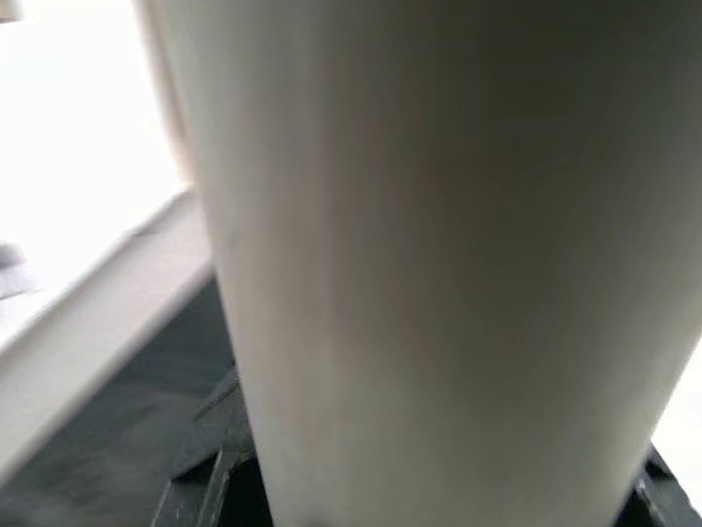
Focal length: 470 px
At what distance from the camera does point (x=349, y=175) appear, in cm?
About 4.0 cm.

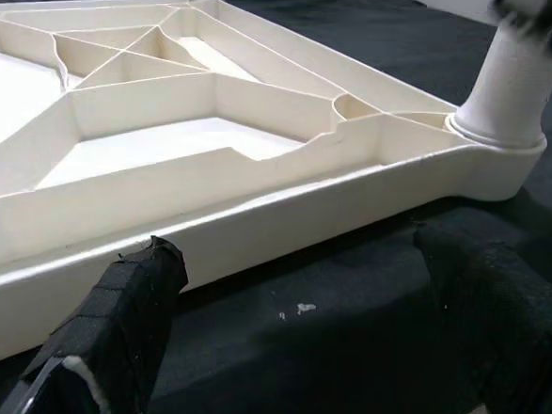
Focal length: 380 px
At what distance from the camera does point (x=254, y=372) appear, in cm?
About 14.6 cm.

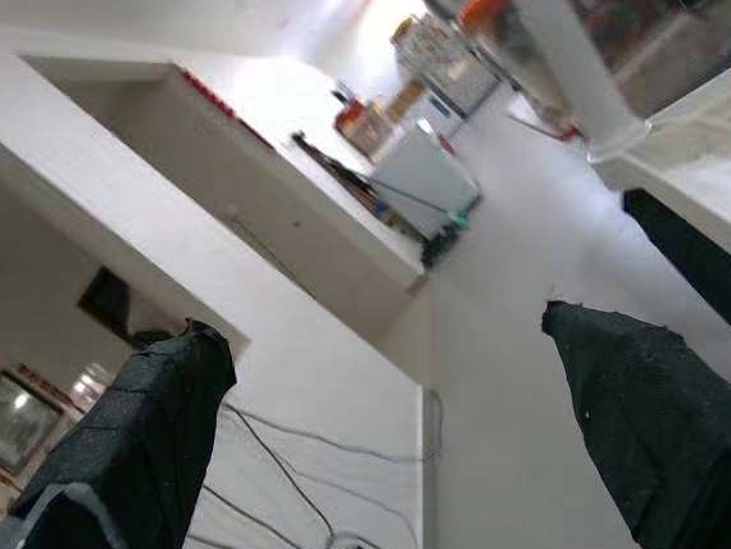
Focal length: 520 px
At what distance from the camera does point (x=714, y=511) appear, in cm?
About 6.2 cm.

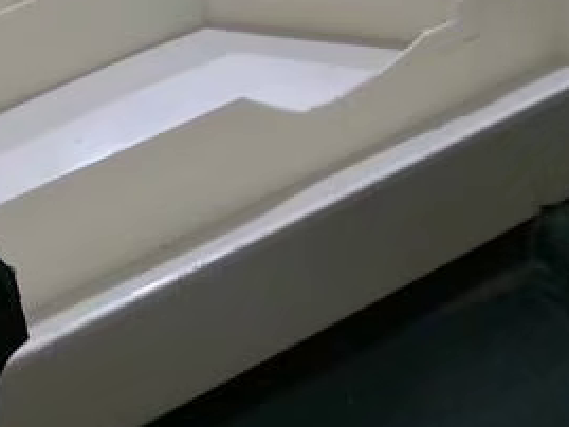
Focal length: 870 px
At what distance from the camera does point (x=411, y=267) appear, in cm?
About 15.7 cm.

